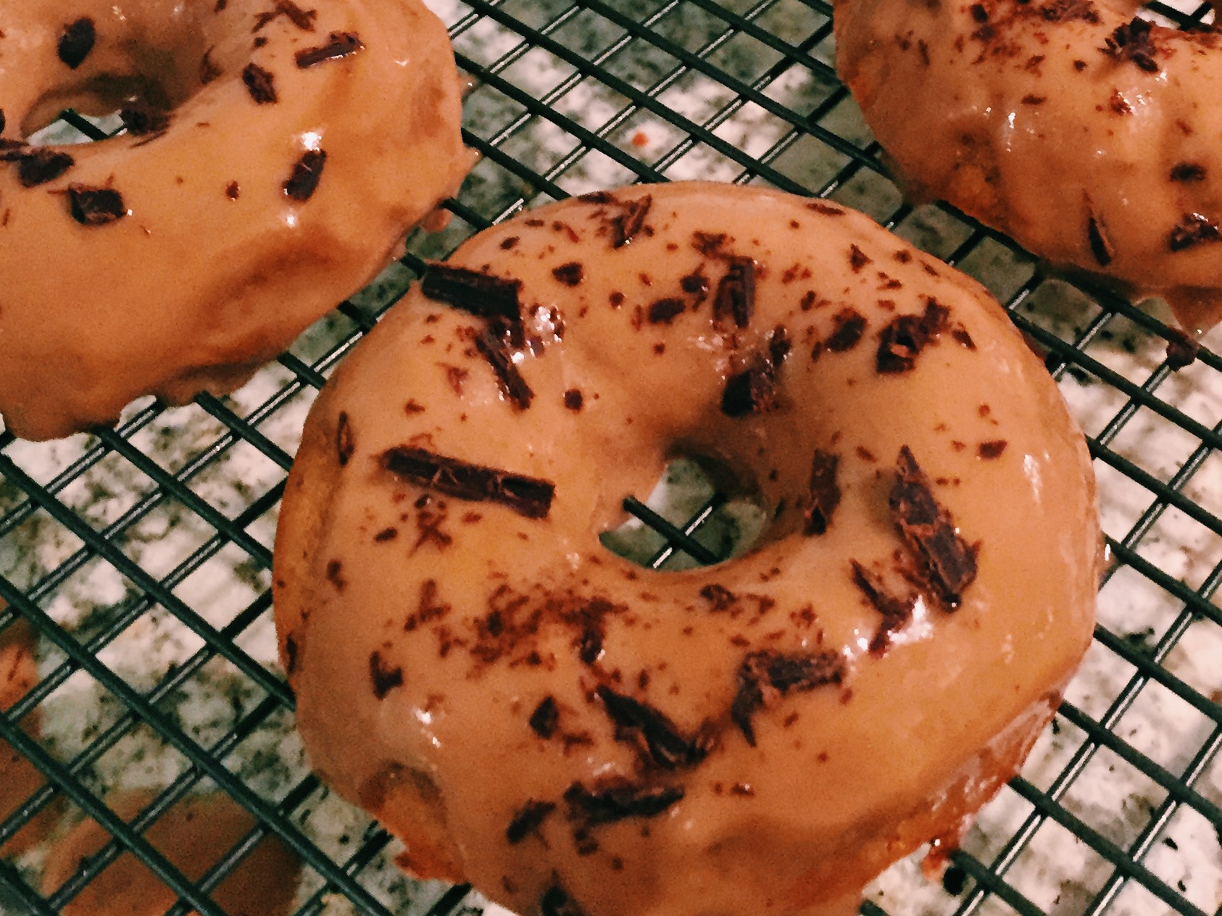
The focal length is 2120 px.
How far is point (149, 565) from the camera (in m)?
0.259
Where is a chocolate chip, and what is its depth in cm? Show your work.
Pixel: (470, 480)
Edge pixels: (380, 456), (550, 501)
Apparent size = √((550 - 380)² + (501 - 456)²) = 176 px
True size ≈ 1.8 cm
Distance = focal length · true size / apparent size = 2120 · 1.8 / 176 = 21.7 cm
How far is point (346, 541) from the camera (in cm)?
21.6
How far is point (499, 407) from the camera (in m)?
0.227
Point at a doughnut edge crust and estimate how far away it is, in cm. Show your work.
Pixel: (692, 667)
Edge pixels: (287, 660), (1089, 461)
Apparent size = √((1089 - 287)² + (660 - 461)²) = 826 px
True size ≈ 8.4 cm
Distance = focal length · true size / apparent size = 2120 · 8.4 / 826 = 21.6 cm
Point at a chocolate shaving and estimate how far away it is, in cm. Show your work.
Pixel: (928, 533)
Edge pixels: (895, 454), (959, 608)
Apparent size = √((959 - 895)² + (608 - 454)²) = 167 px
True size ≈ 1.7 cm
Distance = focal length · true size / apparent size = 2120 · 1.7 / 167 = 21.6 cm
